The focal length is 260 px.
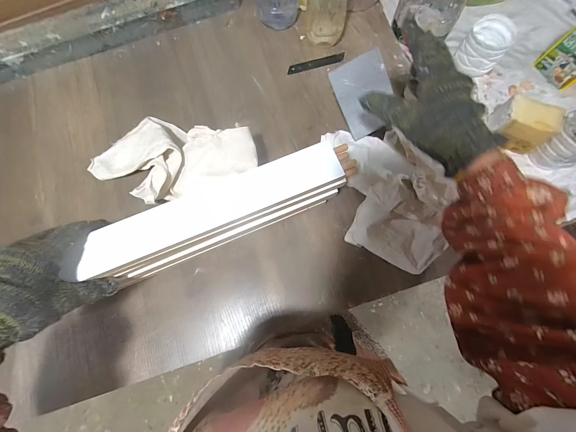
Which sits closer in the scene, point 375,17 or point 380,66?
point 380,66

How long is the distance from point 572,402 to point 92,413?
1545mm

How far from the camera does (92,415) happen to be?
1.106 meters

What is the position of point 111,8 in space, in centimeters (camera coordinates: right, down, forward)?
(-28.5, -33.5, 42.8)

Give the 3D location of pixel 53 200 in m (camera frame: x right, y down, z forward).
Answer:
(-0.354, -0.023, 0.400)

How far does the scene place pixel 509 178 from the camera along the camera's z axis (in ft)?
0.756

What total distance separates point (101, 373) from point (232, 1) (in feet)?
1.964

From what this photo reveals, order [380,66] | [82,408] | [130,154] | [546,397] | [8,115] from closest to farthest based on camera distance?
[546,397], [380,66], [130,154], [8,115], [82,408]

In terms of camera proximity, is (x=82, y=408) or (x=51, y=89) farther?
(x=82, y=408)

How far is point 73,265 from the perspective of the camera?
26.6 centimetres

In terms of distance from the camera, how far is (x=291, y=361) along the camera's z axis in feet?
0.789

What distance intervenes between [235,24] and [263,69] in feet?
0.344

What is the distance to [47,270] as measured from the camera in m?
0.243

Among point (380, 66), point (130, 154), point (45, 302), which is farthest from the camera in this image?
point (130, 154)

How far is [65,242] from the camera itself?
25.7 cm

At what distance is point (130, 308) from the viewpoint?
367 millimetres

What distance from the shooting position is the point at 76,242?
0.876ft

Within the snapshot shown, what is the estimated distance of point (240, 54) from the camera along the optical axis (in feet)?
1.457

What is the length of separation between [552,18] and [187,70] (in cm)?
61.3

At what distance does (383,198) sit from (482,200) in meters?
0.109

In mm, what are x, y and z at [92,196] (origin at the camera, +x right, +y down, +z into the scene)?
(-298, -29, 404)

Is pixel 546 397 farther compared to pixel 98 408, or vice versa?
pixel 98 408

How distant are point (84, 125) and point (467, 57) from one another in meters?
0.611
